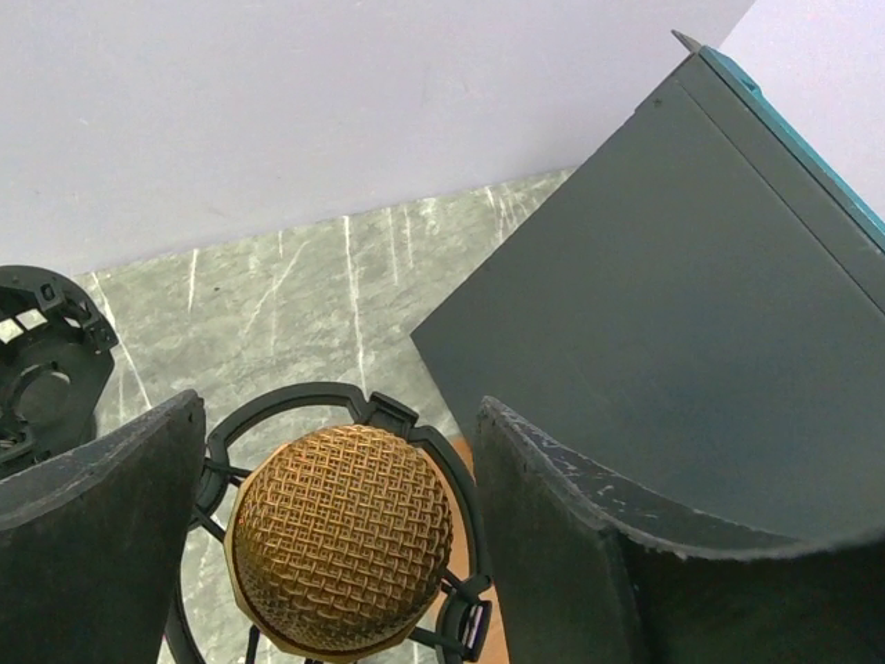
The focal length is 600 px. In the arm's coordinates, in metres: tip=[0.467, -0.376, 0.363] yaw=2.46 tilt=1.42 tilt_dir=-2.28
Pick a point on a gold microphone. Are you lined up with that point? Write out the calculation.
Gold microphone: at (338, 533)
Spot straight below the gripper: (274, 586)
Gap right in the image ≈ -0.002 m
Gap up in the image ≈ -0.035 m (measured parallel to the ground, though from here the point appears above the landing spot)
Image right, in the arm's axes = (cos(yaw), sin(yaw)) = (cos(2.46), sin(2.46)) = (-0.777, 0.630)
Image up, in the arm's axes = (-sin(yaw), cos(yaw)) = (-0.630, -0.777)
Move = gap right · image right + gap up · image up = -0.002 · (-0.777, 0.630) + (-0.035) · (-0.630, -0.777) = (0.024, 0.026) m
New position = tip + move = (0.467, -0.376) + (0.024, 0.026) = (0.491, -0.350) m
Distance to move = √(0.024² + 0.026²) = 0.035 m
Lined up (within 0.02 m)? 0.035 ≥ 0.02, so no
